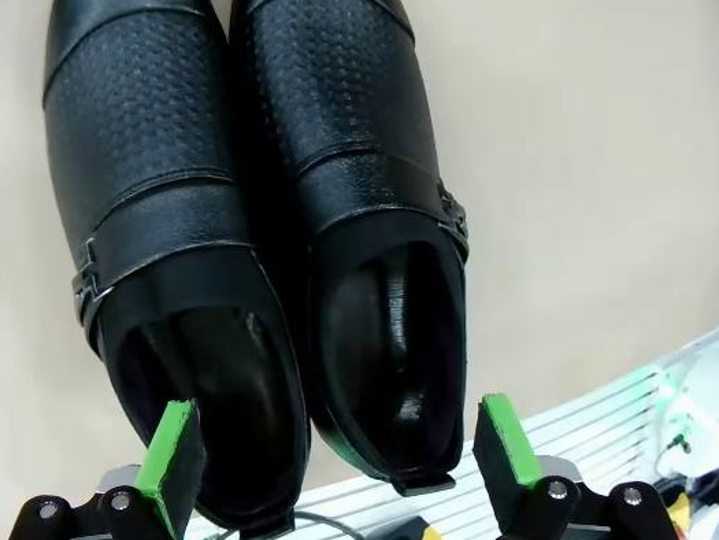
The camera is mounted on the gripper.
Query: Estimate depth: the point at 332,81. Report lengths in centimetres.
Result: 16.9 centimeters.
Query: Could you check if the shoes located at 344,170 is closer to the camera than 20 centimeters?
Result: Yes.
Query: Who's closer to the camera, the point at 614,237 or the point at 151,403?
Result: The point at 151,403.
